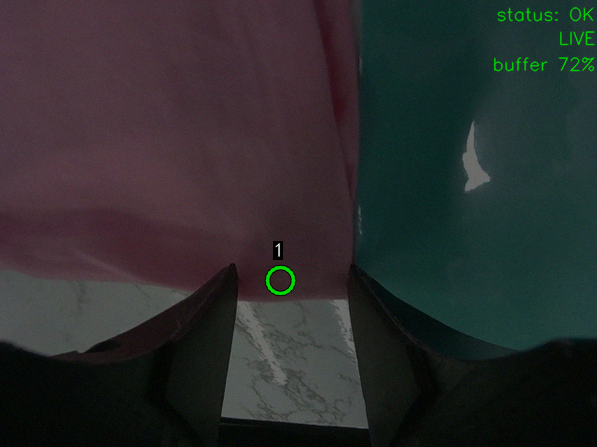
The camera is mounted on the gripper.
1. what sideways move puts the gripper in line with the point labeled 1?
left 0.005 m
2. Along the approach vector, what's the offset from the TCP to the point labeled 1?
0.007 m
